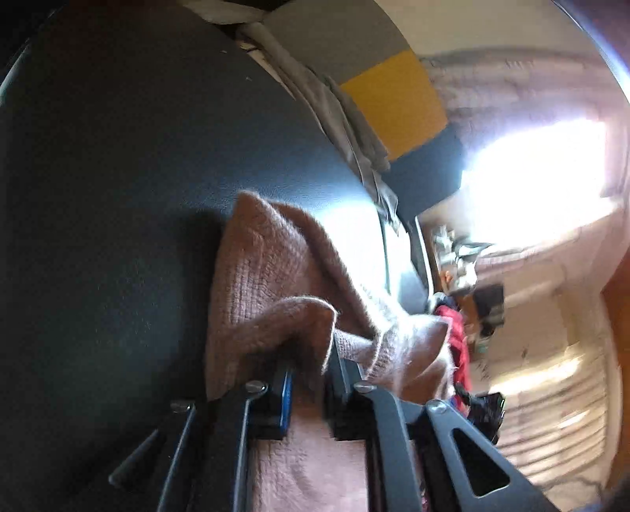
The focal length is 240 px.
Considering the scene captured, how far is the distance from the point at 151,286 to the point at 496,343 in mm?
3732

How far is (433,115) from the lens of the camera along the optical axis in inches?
28.62

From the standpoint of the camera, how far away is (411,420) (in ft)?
0.212

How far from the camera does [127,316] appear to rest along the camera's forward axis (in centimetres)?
9.0

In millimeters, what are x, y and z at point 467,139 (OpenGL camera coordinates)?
(744, 623, -840)

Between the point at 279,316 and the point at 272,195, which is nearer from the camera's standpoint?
the point at 279,316

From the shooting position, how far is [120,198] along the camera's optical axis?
9.8cm

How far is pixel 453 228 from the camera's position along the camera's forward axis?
157.2 centimetres

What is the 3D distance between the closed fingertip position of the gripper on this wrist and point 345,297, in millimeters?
36

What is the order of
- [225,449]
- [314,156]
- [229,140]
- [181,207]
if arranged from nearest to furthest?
[225,449], [181,207], [229,140], [314,156]

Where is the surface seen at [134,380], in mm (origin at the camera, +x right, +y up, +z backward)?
(-81, -50, -82)

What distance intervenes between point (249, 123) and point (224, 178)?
0.300 ft

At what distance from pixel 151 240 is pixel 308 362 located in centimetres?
10.4

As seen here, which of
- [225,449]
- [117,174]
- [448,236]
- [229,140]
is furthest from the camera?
[448,236]

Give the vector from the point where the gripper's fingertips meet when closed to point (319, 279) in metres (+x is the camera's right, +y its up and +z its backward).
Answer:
(0.006, 0.030, -0.020)

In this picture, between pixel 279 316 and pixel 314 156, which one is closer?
pixel 279 316

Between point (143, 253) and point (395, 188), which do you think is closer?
point (143, 253)

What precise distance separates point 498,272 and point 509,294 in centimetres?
107.4

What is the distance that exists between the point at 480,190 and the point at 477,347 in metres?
2.190

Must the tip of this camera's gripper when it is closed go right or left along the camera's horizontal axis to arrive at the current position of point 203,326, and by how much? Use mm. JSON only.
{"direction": "left", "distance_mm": 58}

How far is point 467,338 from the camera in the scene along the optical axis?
219.2 cm

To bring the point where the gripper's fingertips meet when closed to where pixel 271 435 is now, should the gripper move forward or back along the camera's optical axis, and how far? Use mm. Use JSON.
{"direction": "back", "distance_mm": 66}

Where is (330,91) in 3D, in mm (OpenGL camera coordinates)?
(64, 565, -605)

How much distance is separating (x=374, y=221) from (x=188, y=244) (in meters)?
0.342

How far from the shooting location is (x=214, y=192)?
0.153 meters

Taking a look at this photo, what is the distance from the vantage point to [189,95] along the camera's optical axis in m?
0.149

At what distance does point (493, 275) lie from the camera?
67.45 inches
